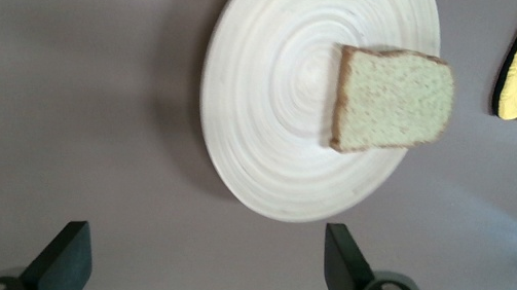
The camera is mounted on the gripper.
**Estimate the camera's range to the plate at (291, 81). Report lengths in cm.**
41.2

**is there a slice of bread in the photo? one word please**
yes

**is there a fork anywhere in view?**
no, there's no fork in view.

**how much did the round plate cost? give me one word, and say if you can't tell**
unknown

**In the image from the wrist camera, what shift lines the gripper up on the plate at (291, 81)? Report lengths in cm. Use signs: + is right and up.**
[+7.1, +5.5]

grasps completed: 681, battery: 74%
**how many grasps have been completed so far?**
681 grasps have been completed so far.

